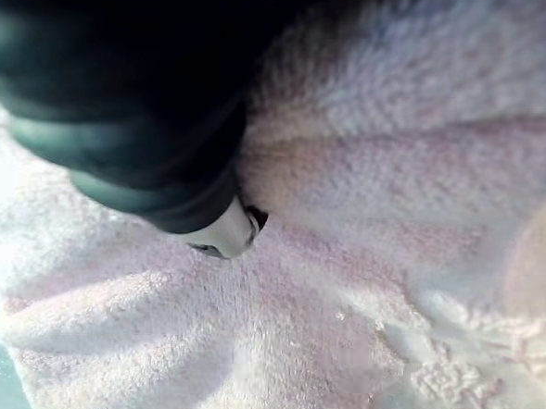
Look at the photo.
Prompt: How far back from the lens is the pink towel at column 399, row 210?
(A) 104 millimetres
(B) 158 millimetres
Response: A

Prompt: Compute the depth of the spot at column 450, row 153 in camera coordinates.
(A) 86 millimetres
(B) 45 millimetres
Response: A

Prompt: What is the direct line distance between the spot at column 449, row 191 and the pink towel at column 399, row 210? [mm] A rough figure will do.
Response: 17 millimetres

